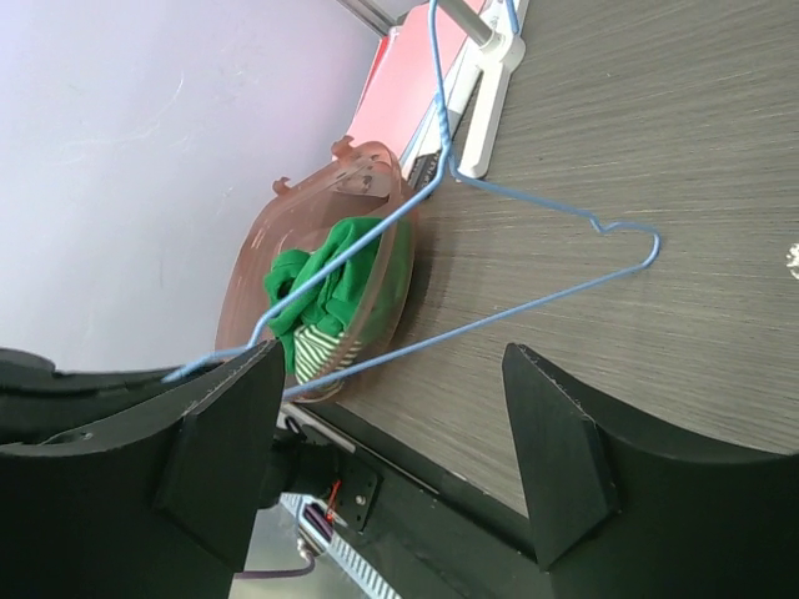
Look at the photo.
[request] Can you see if the green fabric at <326, 306> is left of the fingertips?
[reply] Yes
[request] How much farther forward along the approach axis is the green fabric at <326, 306> than the fingertips?
[reply] 283 millimetres
